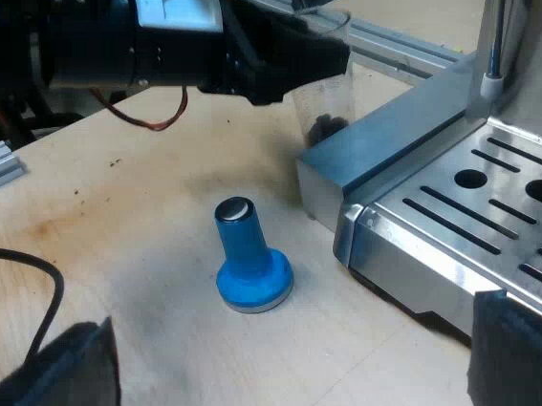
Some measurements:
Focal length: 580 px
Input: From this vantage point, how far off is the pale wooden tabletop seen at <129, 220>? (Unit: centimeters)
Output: 47.0 centimeters.
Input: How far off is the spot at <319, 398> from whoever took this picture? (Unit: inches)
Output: Around 12.6 inches.
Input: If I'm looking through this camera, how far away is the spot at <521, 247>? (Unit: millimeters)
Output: Looks like 306 millimeters.
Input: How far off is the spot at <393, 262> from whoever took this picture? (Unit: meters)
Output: It's about 0.334 meters away.
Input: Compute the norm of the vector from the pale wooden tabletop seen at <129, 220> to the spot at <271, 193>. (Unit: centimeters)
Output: Close to 11.6 centimeters.
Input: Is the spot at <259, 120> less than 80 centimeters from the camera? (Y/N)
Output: Y
